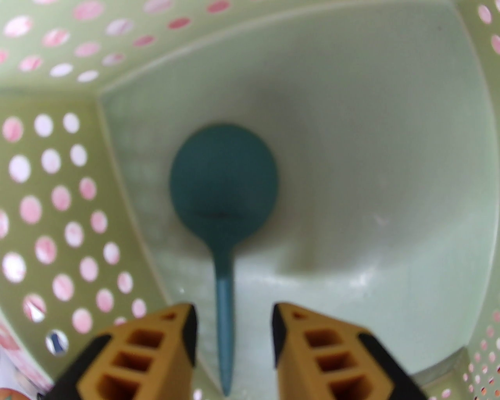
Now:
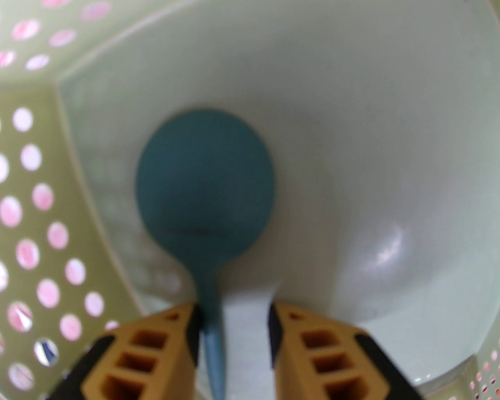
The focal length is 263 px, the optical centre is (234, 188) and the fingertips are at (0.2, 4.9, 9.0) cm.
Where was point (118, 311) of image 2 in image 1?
[144, 290]
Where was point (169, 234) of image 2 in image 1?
[195, 216]
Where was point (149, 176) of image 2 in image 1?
[181, 174]
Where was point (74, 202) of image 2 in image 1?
[112, 195]
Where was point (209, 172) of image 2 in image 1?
[229, 171]
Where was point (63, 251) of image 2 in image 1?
[103, 234]
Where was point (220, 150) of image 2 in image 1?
[237, 155]
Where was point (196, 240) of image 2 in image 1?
[217, 224]
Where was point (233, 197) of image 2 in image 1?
[247, 191]
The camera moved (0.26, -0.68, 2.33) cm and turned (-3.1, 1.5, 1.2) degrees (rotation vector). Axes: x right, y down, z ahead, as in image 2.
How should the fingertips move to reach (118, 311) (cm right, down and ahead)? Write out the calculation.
Match in image 1: (144, 290)
Lens distortion: too large to triangulate
Depth ≈ 9.0 cm
Right of the camera ≈ -4.8 cm
Down from the camera ≈ 5.1 cm
Offset = (right, down, depth) − fingertips = (-4.8, 5.1, 9.0) − (0.2, 4.9, 9.0) = (-5.0, 0.2, 0.0) cm
If I closed now, would that point be between the fingertips? maybe
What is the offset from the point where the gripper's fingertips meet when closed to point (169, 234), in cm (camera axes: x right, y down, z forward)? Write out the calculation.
Match in image 1: (195, 216)
Lens distortion: small, but the parallax is too slight for a reliable depth
Depth ≈ 7.6 cm
Right of the camera = (x − centre x) × depth ÷ focal length = (169 − 234) × 7.6 ÷ 263 = -1.9 cm
Down from the camera = (y − centre y) × depth ÷ focal length = (234 − 188) × 7.6 ÷ 263 = 1.3 cm
Offset = (right, down, depth) − fingertips = (-1.9, 1.3, 7.6) − (0.2, 4.9, 9.0) = (-2.1, -3.6, -1.4) cm
If I closed now, would that point be between the fingertips? no
